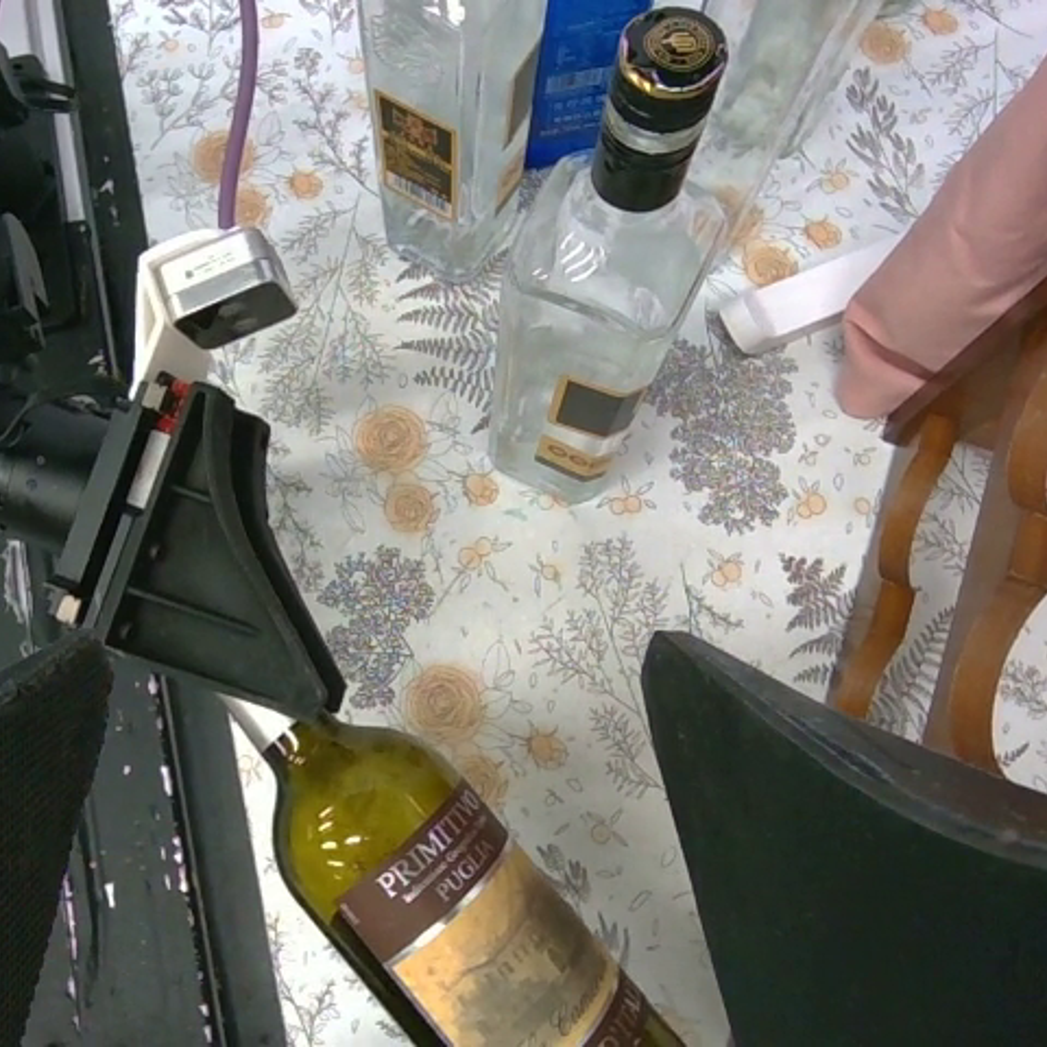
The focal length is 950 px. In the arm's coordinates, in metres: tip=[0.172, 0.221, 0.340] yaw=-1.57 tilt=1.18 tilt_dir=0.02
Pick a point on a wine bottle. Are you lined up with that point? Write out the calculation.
Wine bottle: pixel (430, 899)
Spot straight below the gripper: (418, 750)
Gap right in the image ≈ 0.003 m
Gap up in the image ≈ -0.048 m
Image right, in the arm's axes = (cos(yaw), sin(yaw)) = (cos(-1.57), sin(-1.57)) = (0.001, -1.000)
Image up, in the arm's axes = (-sin(yaw), cos(yaw)) = (1.000, 0.001)
Move = gap right × image right + gap up × image up = 0.003 × (0.001, -1.000) + (-0.048) × (1.000, 0.001) = (-0.048, -0.003) m
Target = tip + move = (0.172, 0.221) + (-0.048, -0.003) = (0.124, 0.218) m
Distance to move = √((-0.048)² + (-0.003)²) = 0.048 m
Lined up (within 0.02 m)? 0.048 ≥ 0.02, so no
